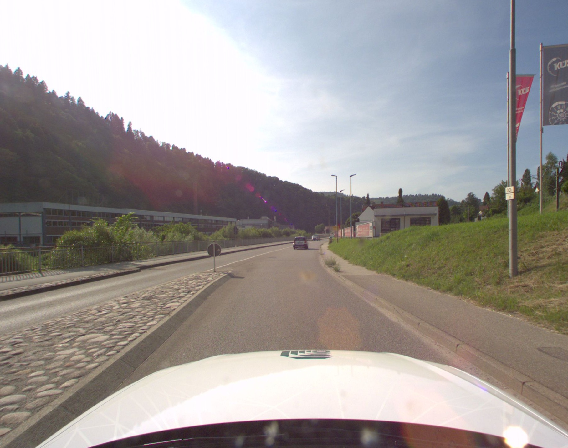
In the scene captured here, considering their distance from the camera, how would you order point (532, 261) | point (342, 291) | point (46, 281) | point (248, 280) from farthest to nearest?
point (46, 281)
point (248, 280)
point (342, 291)
point (532, 261)

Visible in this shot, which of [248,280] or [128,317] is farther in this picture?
[248,280]

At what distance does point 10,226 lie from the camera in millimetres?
70281

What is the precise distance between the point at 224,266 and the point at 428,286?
12648 millimetres

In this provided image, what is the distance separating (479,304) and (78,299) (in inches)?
404

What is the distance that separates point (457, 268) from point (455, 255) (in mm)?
1002

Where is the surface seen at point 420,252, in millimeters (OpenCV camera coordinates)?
(4854, 1018, 10426)

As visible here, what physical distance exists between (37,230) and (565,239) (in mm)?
85792

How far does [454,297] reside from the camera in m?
6.29

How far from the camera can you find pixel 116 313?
20.0ft

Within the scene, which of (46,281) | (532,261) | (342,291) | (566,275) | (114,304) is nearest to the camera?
(566,275)

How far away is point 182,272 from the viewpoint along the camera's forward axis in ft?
52.2

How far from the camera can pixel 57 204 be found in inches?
2811

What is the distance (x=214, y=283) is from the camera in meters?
9.95

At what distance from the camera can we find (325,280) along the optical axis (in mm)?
10549

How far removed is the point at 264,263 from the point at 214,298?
10779mm

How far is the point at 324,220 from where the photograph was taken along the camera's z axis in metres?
43.1

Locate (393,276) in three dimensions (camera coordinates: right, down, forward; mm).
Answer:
(3615, 1722, 9675)

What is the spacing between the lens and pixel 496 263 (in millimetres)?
6635

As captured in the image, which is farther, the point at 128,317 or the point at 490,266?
the point at 490,266

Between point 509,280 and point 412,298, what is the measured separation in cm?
188

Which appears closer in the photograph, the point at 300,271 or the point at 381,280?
the point at 381,280

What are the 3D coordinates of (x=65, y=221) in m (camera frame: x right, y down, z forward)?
(-50.26, -0.34, 73.63)
